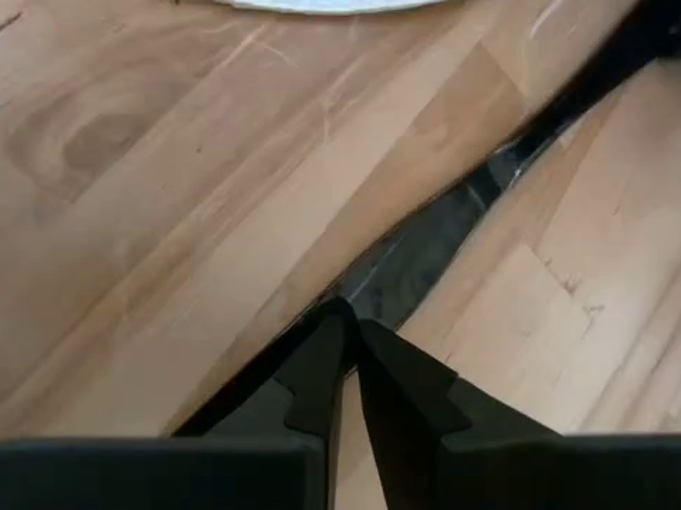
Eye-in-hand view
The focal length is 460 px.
From the camera's viewpoint, the farther of pixel column 671, row 298 and pixel column 292, row 105 is pixel column 671, row 298.
In this image, the depth of pixel column 568, row 97 is roughly 12.4 cm.
Looking through the camera, pixel column 355, row 34 is about 10.2 cm away.
Seen from the camera, pixel column 541, row 405 lies at a depth of 11.5 cm.
Relative to the camera, pixel column 565, row 38 sits at a depth of 12.2 cm.
The straight-line distance between pixel column 568, row 97 and pixel column 565, row 38 is 1.5 cm.
